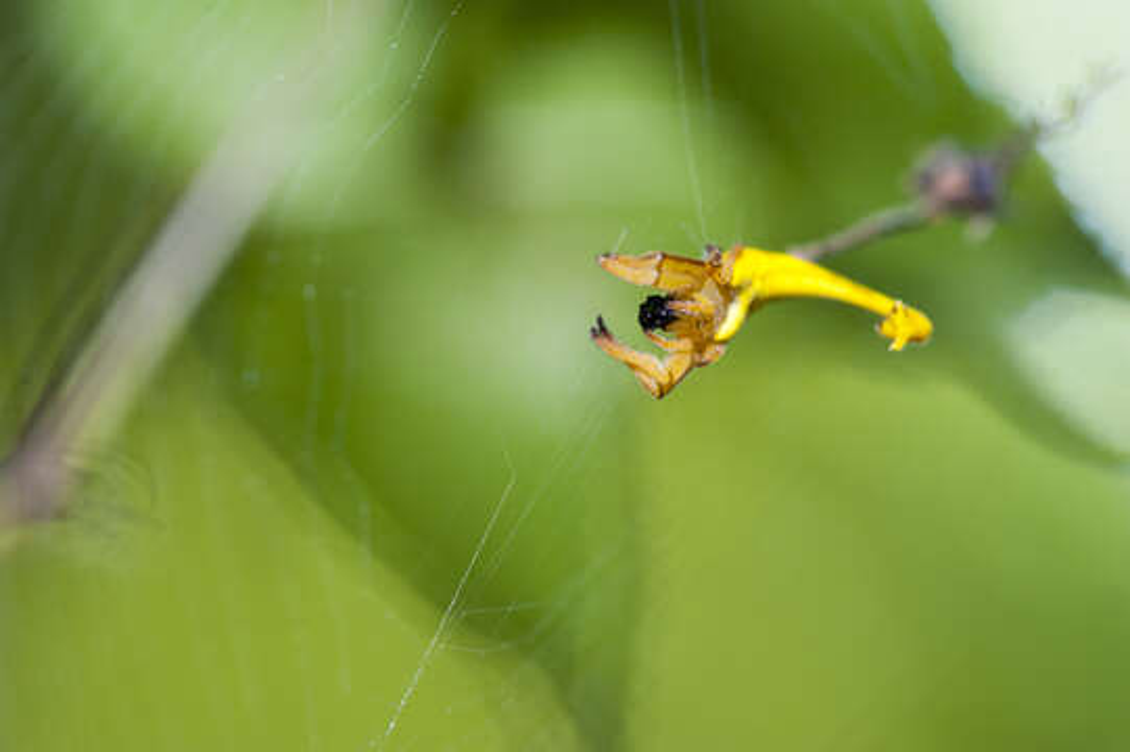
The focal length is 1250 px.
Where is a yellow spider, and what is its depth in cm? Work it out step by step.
Pixel: (727, 306)
Opposite edges: (598, 318), (924, 314)
Apparent span = sqrt((924 - 598)**2 + (318 - 314)**2) = 326 px
Actual span ~ 1.9 cm
Depth = focal length * actual span / apparent span = 1250 * 1.9 / 326 = 7.3 cm
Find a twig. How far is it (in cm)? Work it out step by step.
Pixel: (963, 180)
Opposite edges: (809, 260), (1118, 80)
Apparent span = sqrt((1118 - 809)**2 + (260 - 80)**2) = 358 px
Actual span ~ 2.5 cm
Depth = focal length * actual span / apparent span = 1250 * 2.5 / 358 = 8.7 cm
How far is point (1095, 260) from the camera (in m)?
0.101
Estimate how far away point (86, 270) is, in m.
0.107
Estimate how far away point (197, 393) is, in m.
0.106
